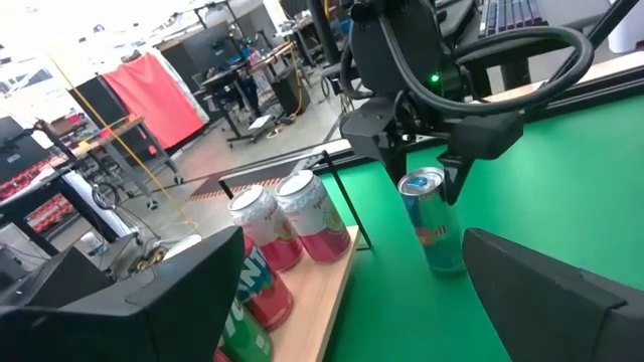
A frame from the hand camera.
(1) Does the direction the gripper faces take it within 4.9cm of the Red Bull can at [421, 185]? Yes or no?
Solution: No.
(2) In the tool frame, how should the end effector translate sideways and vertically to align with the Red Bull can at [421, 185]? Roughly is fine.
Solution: Shift 9cm right and 7cm down.
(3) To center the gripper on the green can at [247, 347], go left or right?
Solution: The answer is left.
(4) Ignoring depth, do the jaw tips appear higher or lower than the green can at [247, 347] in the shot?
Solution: In the shot, the jaw tips appear higher than the green can at [247, 347].
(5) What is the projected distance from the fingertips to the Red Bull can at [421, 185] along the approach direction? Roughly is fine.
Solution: Around 23cm forward.
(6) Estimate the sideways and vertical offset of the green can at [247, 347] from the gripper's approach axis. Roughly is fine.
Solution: You'd move 9cm left and 22cm down.
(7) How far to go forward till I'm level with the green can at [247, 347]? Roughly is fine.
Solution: 16cm from the fingertips.
